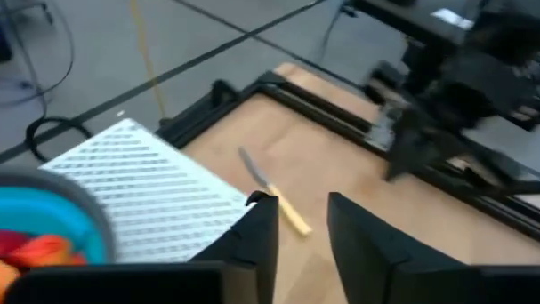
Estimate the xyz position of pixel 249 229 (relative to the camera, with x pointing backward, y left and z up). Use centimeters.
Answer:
(-7.5, 0.5, -2.0)

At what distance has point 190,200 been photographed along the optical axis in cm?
32.0

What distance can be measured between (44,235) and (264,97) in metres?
0.534

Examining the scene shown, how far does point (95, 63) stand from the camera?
2124 millimetres

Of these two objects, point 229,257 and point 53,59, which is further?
point 53,59

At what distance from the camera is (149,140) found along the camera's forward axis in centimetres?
36.8

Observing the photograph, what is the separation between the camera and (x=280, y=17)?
3224mm

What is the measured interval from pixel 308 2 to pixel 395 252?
4.118 meters

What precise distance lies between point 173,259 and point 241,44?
263.2 centimetres

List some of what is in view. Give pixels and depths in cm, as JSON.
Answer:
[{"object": "counter", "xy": [344, 149], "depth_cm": 61.8}]

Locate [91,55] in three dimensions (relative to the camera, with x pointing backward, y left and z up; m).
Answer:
(-2.180, 1.352, 0.730)

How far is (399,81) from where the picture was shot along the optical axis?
308mm

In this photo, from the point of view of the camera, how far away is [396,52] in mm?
3097

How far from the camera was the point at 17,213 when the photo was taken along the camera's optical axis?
23.3cm

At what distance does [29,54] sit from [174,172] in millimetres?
2463

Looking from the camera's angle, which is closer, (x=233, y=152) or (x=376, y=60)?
(x=233, y=152)

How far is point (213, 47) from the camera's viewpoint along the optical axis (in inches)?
100.28

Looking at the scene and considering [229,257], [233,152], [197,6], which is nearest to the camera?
[229,257]
